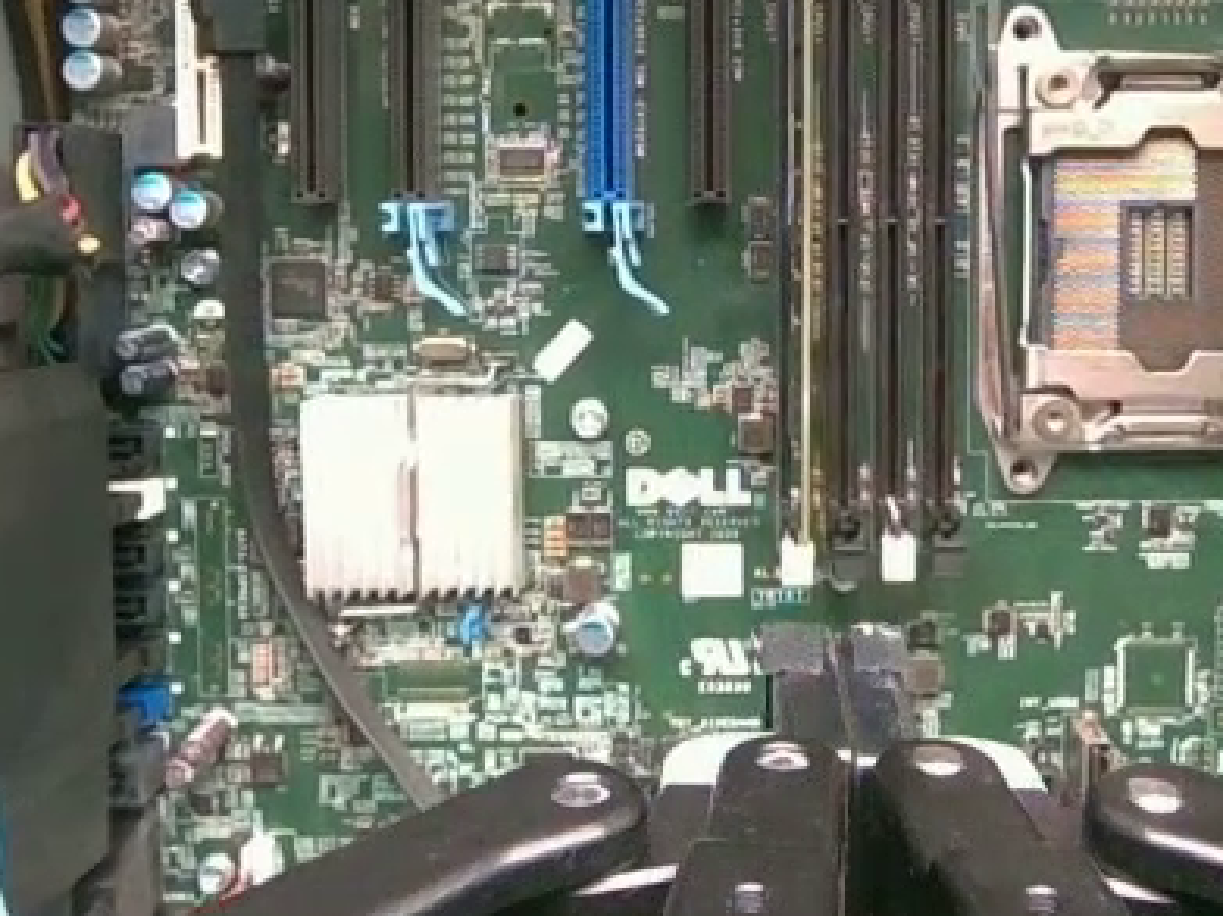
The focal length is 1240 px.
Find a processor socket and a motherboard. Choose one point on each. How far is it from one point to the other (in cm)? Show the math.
Processor socket: pixel (1158, 186), depth ~ 26.6 cm
Motherboard: pixel (852, 201), depth ~ 26.6 cm
Gap in the image plane ~ 6.6 cm
Depth gap = 26.6 - 26.6 = 0.0 cm
Total distance = sqrt(gap in the image plane**2 + depth gap**2) = sqrt(6.6**2 + 0.0**2) = 6.6 cm
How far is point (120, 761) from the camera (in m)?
0.26
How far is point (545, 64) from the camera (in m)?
0.27
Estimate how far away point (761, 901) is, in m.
0.09
